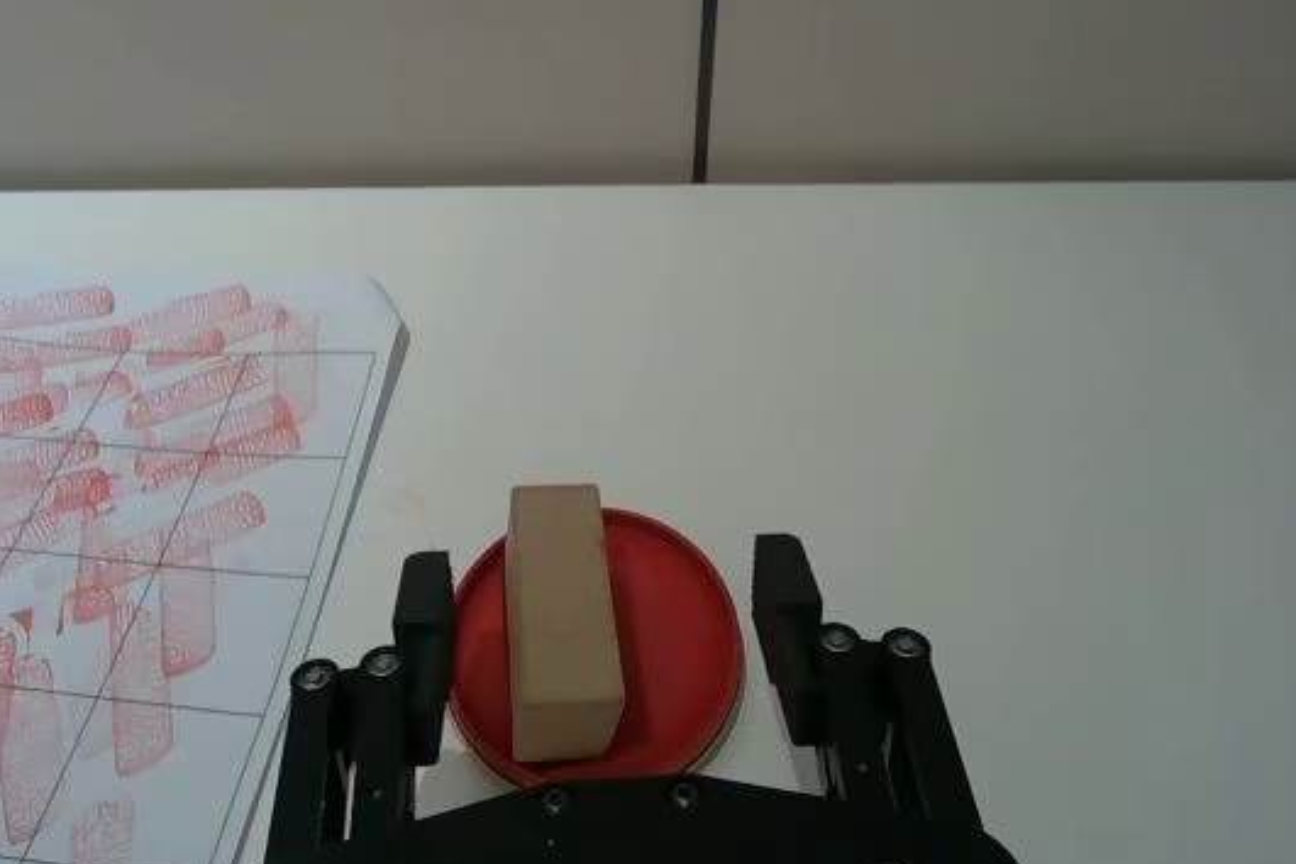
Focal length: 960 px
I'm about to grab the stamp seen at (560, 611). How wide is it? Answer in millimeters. Roughly 21 millimeters
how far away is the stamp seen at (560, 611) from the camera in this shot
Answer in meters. Roughly 0.18 meters
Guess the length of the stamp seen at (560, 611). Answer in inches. Roughly 2 inches
